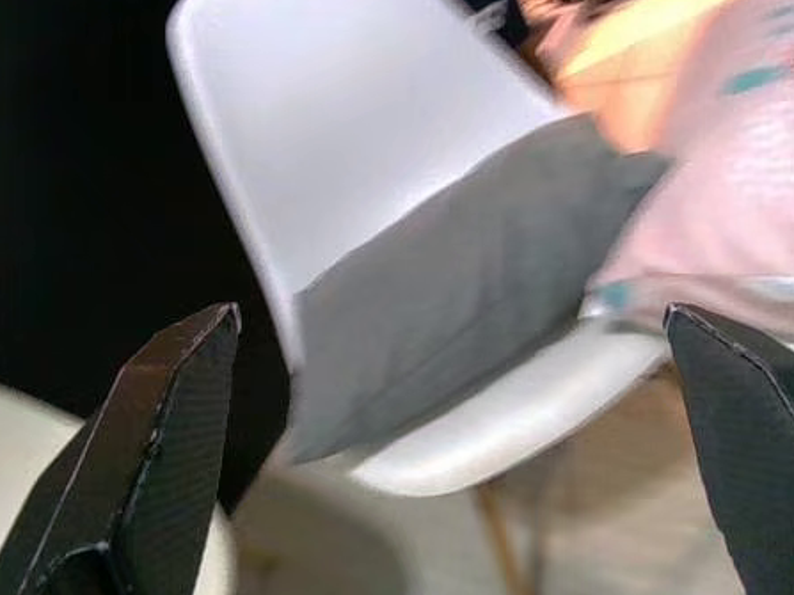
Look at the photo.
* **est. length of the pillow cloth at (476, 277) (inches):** 15
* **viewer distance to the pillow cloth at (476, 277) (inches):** 25
